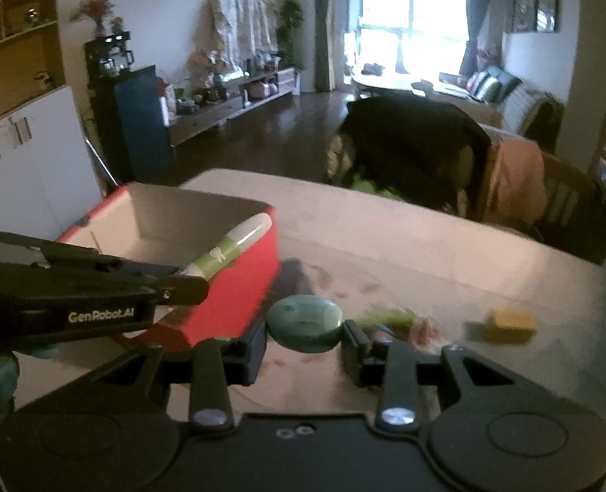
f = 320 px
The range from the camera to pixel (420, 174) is 1.00 m.
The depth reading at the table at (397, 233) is 0.52 m.
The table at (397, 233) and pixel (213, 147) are 2.69 m apart.
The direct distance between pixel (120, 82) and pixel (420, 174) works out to 2.00 m.
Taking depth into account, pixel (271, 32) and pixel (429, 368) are 4.39 m apart.
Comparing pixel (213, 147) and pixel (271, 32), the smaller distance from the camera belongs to pixel (213, 147).
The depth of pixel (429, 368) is 0.08 m.
